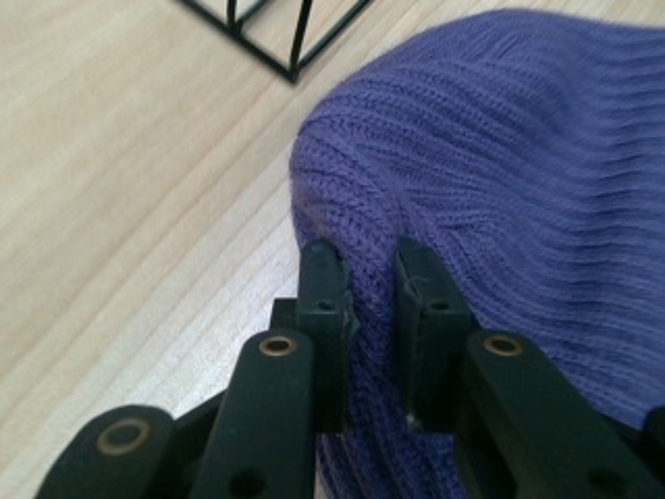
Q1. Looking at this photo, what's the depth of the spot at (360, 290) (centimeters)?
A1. 9.5 centimeters

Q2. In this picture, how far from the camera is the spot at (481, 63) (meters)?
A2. 0.140 meters

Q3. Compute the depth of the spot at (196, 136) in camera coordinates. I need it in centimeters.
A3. 17.0 centimeters

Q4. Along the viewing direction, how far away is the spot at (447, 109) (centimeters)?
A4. 13.0 centimeters

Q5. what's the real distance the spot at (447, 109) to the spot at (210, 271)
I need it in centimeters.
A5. 9.4 centimeters

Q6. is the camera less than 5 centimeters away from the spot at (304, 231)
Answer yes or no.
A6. no

